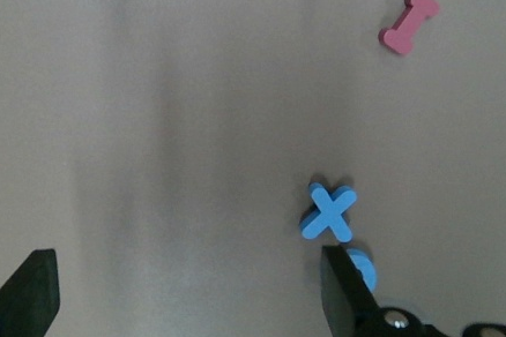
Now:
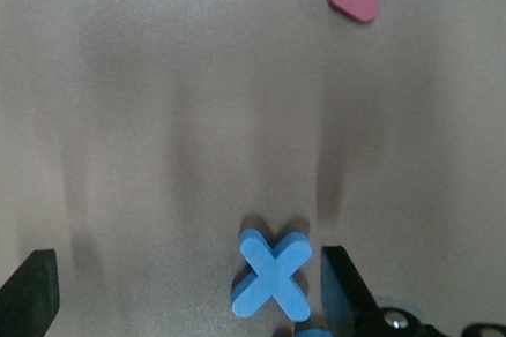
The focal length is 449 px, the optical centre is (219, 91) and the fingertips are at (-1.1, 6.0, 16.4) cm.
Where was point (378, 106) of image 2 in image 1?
[406, 107]
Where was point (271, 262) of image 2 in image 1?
[330, 204]
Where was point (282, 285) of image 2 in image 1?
[335, 219]
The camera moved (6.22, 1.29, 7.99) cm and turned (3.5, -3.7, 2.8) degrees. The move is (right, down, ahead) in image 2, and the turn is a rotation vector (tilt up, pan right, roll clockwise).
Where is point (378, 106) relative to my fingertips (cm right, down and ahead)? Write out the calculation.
In image 1: (406, 107)
Lens distortion: small
Without the rotation = (406, 107) rotated by (-3.5, 3.7, -2.8) degrees = (443, 125)
Shift in x = 443 - 378 = 65 px
Pixels from centre = 443 - 219 = 224 px
Depth = (focal length × move right - pixels from centre × move ahead) / shift = (449 × 6.22 - 224 × 7.99) / 65 = (2792.78 - 1789.76) / 65 = 1003.02 / 65 = 15.4 cm
Right of the camera = (x - centre x) × depth / focal length = (378 - 219) × 15.4 / 449 = 5.5 cm
Down from the camera = (y - centre y) × depth / focal length = (106 - 91) × 15.4 / 449 = 0.5 cm
Offset = (right, down, depth) - fingertips = (5.5, 0.5, 15.4) - (-1.1, 6.0, 16.4) = (6.6, -5.5, -1.0) cm
Would closing now pinch that exact spot? no
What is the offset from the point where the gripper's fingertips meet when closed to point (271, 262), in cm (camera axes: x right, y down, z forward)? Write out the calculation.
In image 1: (330, 204)
Lens distortion: small
Without the rotation = (330, 204) rotated by (-3.5, 3.7, -2.8) degrees = (370, 230)
Shift in x = 370 - 271 = 99 px
Pixels from centre = 370 - 219 = 151 px
Depth = (focal length × move right - pixels from centre × move ahead) / shift = (449 × 6.22 - 151 × 7.99) / 99 = (2792.78 - 1206.49) / 99 = 1586.29 / 99 = 16.0 cm
Right of the camera = (x - centre x) × depth / focal length = (271 - 219) × 16.0 / 449 = 1.9 cm
Down from the camera = (y - centre y) × depth / focal length = (262 - 91) × 16.0 / 449 = 6.1 cm
Offset = (right, down, depth) - fingertips = (1.9, 6.1, 16.0) - (-1.1, 6.0, 16.4) = (3.0, 0.1, -0.4) cm
Would closing now pinch that exact spot? maybe
